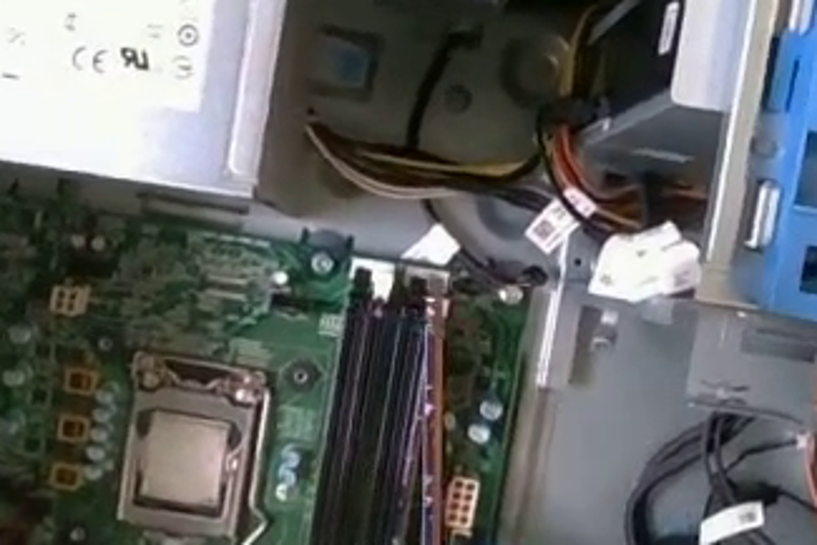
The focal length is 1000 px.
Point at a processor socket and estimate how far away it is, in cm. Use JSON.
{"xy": [192, 460], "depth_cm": 37.5}
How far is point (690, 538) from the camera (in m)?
0.39
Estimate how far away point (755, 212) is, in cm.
22.7
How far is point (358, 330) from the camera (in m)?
0.37
